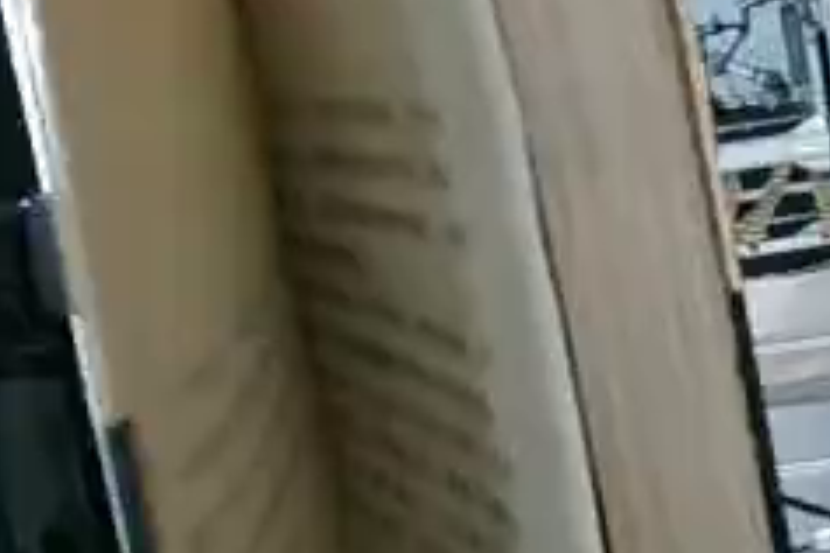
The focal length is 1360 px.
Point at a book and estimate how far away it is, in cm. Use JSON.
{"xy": [397, 264], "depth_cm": 16.8}
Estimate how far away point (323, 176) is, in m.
0.182
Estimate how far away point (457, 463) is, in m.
0.165
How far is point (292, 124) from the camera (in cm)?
18.7
